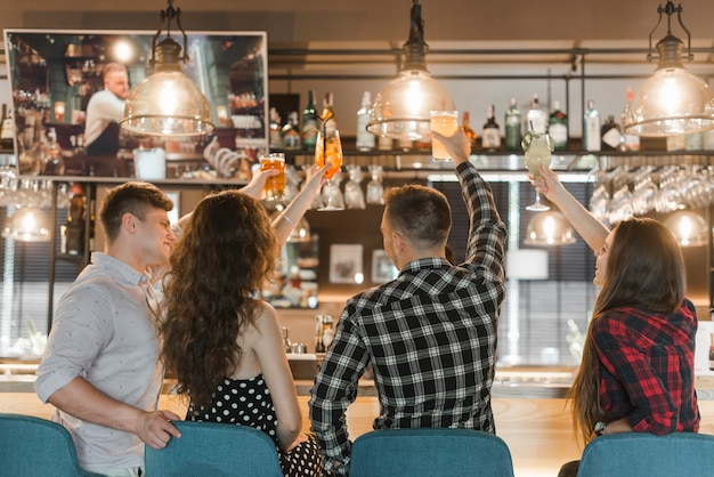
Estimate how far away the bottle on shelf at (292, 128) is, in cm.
503.1
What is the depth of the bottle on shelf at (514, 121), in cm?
527.7
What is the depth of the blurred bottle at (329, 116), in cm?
449.6
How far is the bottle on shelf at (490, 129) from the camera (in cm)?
519.5
